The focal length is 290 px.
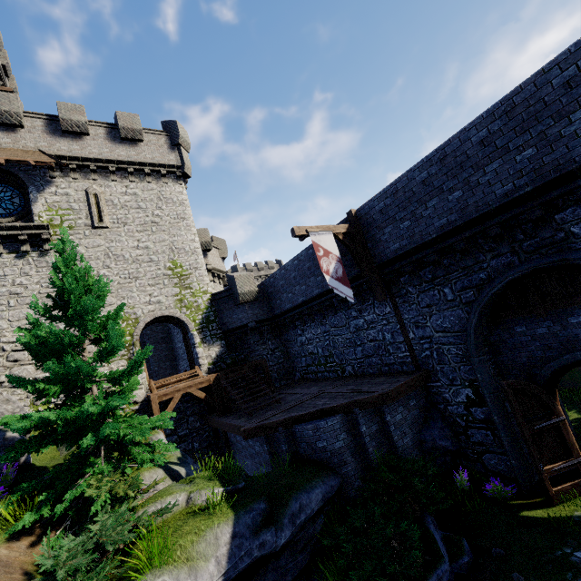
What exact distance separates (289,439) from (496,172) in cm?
1058

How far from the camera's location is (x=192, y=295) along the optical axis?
726 inches

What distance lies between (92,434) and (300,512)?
544 centimetres

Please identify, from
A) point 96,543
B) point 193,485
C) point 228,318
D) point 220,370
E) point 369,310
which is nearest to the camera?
point 96,543

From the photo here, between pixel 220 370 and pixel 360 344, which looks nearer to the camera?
pixel 360 344

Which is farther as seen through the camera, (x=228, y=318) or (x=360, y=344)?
(x=228, y=318)

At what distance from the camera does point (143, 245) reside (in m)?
17.9

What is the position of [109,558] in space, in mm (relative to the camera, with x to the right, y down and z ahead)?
(-3482, 5158, 5586)

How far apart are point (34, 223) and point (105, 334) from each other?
10.7 m

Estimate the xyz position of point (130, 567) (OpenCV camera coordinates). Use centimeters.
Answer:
(-307, 532, 557)

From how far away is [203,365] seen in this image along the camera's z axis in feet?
56.7

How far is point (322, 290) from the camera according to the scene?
1470 cm

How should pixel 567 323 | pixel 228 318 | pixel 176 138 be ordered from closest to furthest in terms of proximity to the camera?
pixel 567 323
pixel 228 318
pixel 176 138

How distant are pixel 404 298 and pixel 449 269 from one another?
7.01 ft

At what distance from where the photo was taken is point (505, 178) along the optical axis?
7.86 meters

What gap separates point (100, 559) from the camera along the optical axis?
5.80 m

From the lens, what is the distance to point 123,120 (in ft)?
61.2

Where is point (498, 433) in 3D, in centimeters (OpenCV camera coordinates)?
(669, 459, 933)

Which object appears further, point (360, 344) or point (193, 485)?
point (360, 344)

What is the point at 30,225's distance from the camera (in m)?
14.8

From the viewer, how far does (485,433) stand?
9797 mm

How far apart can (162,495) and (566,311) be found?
39.6ft

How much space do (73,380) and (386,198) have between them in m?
11.5
